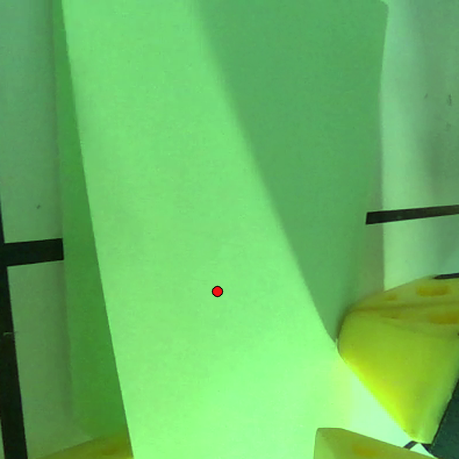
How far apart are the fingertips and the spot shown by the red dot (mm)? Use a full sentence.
From the fingertips, the distance to the spot shown by the red dot comes to 36 mm.
